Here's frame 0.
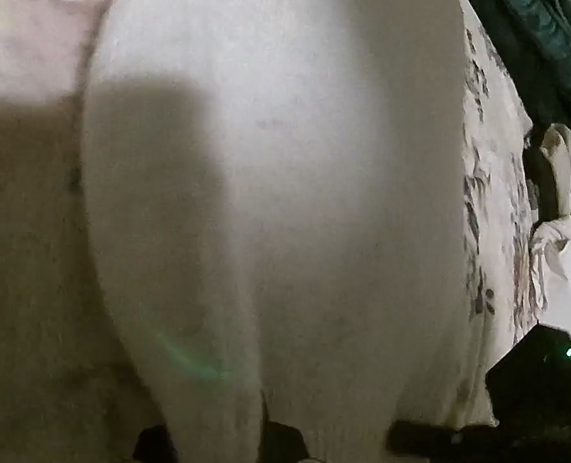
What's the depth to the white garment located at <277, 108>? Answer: 13.5 cm
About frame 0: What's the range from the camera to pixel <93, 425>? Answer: 8.0 cm
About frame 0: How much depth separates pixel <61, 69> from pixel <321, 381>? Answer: 6.0 cm
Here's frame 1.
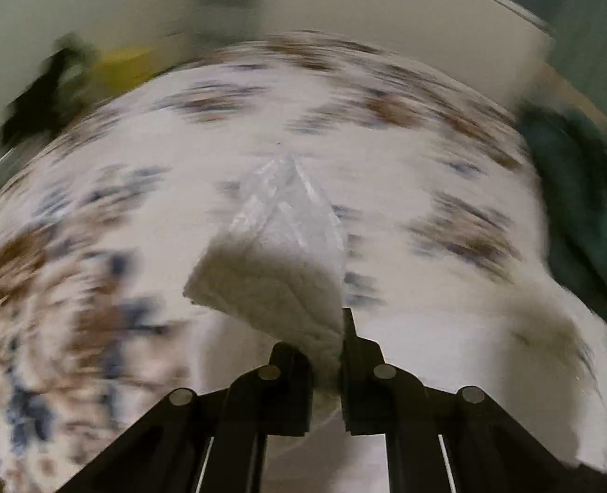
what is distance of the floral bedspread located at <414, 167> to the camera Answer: 49.6 cm
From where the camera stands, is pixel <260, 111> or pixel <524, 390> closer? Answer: pixel <524, 390>
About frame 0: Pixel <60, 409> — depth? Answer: 7.4 cm
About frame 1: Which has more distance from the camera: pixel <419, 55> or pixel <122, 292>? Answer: pixel <419, 55>
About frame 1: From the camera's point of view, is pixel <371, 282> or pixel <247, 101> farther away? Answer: pixel <247, 101>
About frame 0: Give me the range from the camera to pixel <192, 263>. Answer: 9.5 cm
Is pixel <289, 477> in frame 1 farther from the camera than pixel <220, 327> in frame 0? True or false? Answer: true
